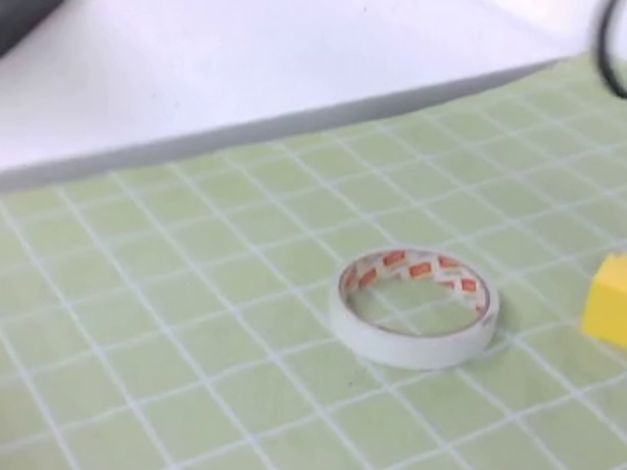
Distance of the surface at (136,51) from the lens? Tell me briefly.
Around 910 millimeters.

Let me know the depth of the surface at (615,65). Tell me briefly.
I'd estimate 953 millimeters.

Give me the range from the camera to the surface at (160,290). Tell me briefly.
617 millimeters from the camera.

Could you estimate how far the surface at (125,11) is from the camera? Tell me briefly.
It's roughly 986 millimeters from the lens.

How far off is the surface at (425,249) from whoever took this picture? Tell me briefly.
641 millimeters, roughly.

